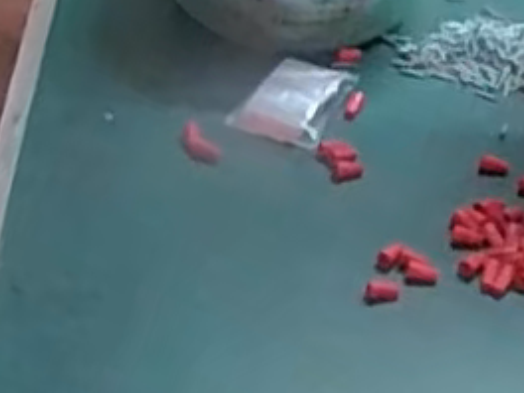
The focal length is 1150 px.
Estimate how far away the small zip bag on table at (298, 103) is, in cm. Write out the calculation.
Endpoints: (226, 123), (353, 78)
Physical size ≈ 10.8 cm
Apparent size = sqrt((353 - 226)^2 + (123 - 78)^2) = 135 px
Depth = focal length * physical size / apparent size = 1150 * 10.8 / 135 = 92.0 cm
